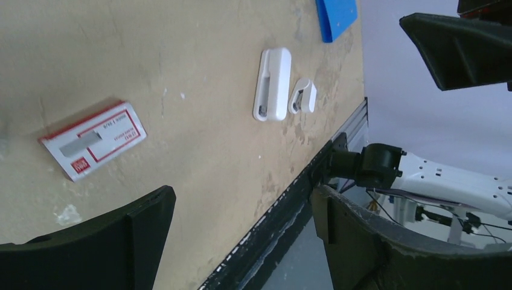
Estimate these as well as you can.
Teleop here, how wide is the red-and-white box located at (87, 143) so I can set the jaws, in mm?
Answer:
38 millimeters
